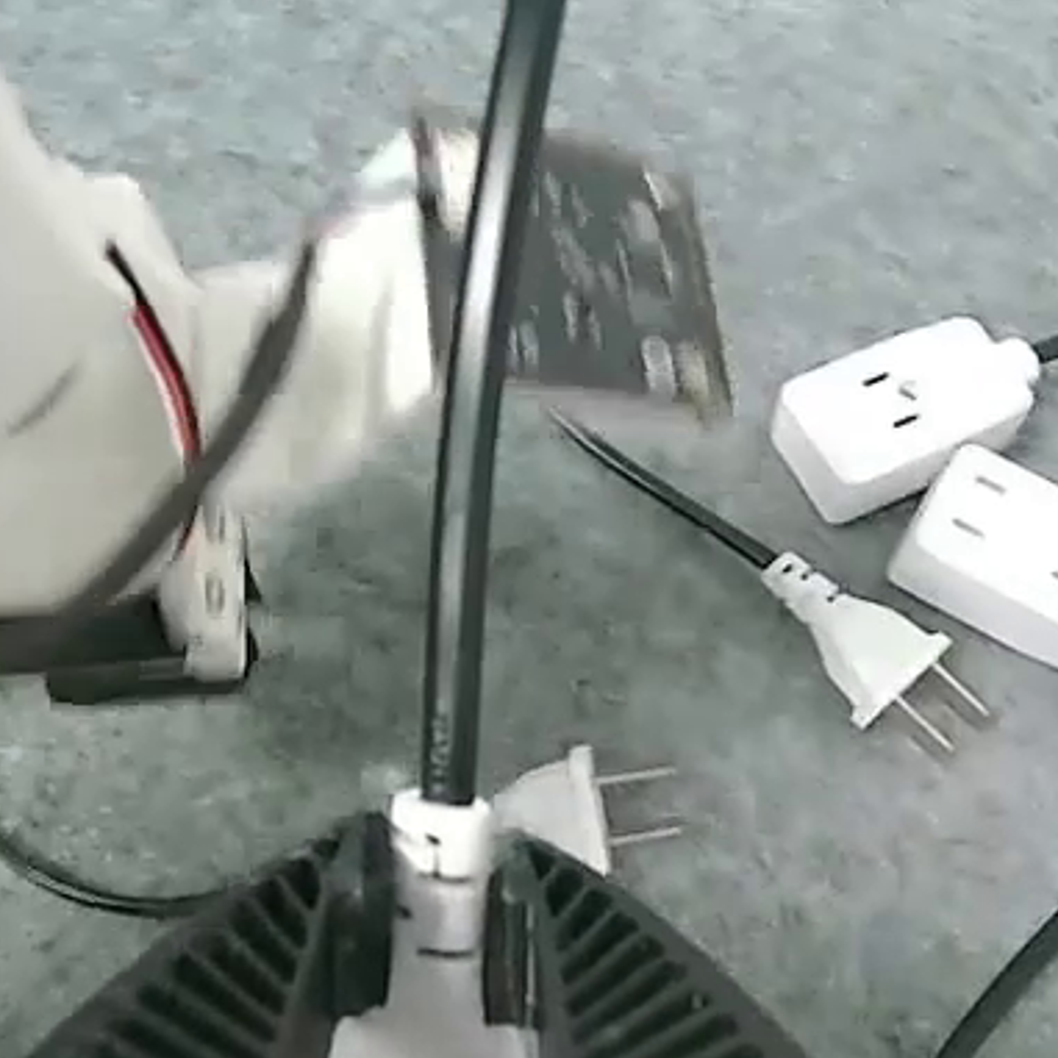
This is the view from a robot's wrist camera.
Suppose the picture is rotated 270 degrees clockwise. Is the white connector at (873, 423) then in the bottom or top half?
Top
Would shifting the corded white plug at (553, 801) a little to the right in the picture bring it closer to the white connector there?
Yes
